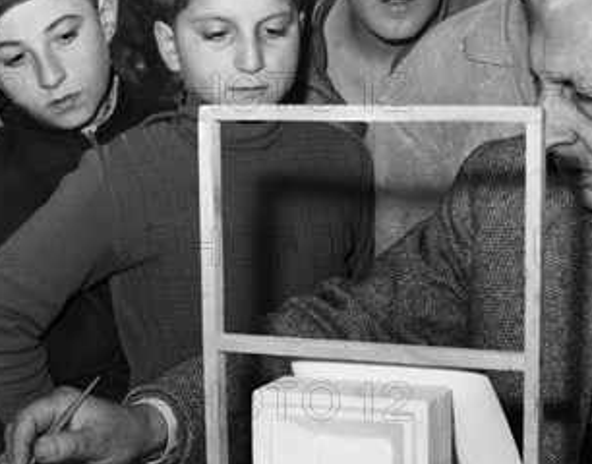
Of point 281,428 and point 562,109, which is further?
point 562,109

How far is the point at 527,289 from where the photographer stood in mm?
1632

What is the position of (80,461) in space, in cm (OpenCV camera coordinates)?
(-31, 33, 207)

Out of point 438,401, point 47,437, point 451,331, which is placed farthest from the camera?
point 451,331

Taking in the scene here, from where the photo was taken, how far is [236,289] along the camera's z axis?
274cm

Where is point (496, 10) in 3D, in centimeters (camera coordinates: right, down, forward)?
(42, -47, 300)

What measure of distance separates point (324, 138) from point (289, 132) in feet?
0.26

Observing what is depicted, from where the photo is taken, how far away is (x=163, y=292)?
8.97 ft

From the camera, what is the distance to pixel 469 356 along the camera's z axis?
65.2 inches

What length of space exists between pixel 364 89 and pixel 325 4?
0.92 ft

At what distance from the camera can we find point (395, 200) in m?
3.00

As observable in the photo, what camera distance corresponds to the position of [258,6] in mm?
2796

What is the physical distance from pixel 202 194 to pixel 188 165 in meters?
0.95

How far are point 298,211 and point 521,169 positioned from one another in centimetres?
56

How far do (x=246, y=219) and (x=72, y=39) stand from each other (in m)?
0.72

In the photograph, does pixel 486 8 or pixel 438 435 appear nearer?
pixel 438 435

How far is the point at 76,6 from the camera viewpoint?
3212 millimetres

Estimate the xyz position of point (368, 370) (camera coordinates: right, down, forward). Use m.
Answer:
(0.09, 0.17, 1.77)

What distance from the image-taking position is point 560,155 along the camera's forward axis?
2.22m

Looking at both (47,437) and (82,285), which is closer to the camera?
(47,437)

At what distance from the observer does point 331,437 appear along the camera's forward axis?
1.70m

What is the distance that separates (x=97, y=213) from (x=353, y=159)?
1.81 ft

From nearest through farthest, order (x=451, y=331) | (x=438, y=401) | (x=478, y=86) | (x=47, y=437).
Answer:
(x=438, y=401)
(x=47, y=437)
(x=451, y=331)
(x=478, y=86)
